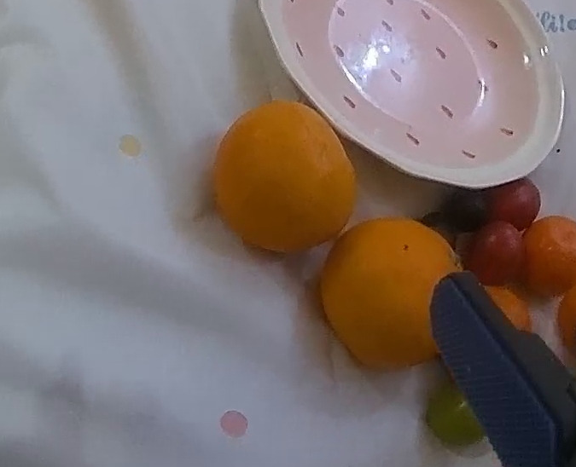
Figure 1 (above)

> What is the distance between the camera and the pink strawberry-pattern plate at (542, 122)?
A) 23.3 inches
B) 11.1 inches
B
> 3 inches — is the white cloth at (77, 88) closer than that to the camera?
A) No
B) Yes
A
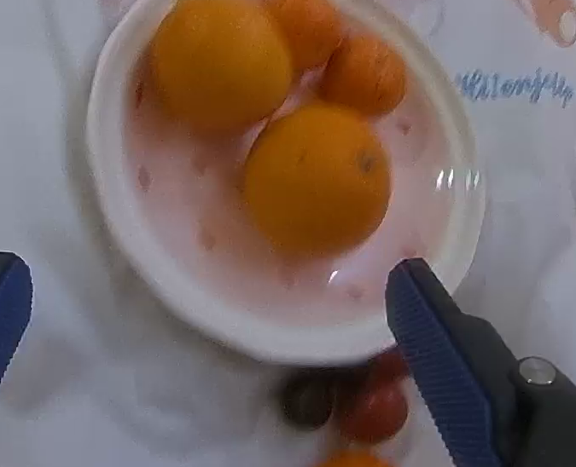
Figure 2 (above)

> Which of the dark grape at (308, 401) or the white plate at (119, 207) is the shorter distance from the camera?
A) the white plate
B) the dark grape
A
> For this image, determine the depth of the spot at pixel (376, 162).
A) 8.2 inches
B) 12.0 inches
A
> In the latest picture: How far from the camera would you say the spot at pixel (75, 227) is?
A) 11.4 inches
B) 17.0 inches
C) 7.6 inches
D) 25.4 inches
C
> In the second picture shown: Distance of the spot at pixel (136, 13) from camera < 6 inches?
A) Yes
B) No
B
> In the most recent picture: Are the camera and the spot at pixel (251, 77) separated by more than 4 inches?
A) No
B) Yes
B
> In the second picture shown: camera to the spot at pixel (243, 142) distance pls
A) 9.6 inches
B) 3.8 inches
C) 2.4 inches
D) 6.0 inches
A
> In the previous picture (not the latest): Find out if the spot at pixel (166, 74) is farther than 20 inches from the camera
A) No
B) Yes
A
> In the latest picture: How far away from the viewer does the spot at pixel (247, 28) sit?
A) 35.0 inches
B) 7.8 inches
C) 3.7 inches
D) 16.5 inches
B
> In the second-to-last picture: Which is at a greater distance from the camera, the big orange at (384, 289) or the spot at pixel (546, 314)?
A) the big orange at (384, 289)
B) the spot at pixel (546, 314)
B
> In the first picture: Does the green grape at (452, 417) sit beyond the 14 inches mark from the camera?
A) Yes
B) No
B
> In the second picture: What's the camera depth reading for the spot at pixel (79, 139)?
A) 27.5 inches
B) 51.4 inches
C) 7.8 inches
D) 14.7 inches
C
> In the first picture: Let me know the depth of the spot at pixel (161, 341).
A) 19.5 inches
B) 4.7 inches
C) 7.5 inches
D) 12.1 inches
C
